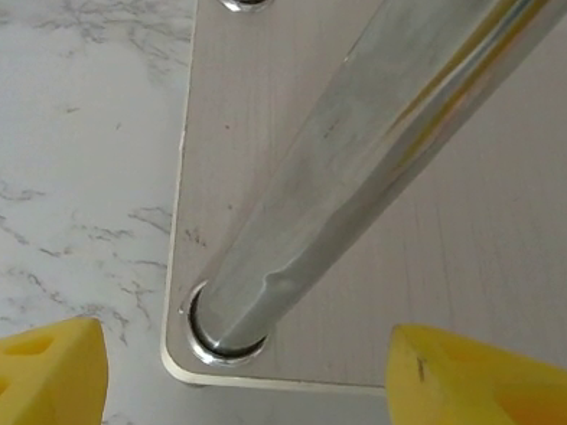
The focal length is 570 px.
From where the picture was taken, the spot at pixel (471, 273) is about 0.23m away.
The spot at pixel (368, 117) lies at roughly 0.08m from the camera.
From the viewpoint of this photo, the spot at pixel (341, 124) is 0.09m away.
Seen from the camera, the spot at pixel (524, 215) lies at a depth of 0.25m.
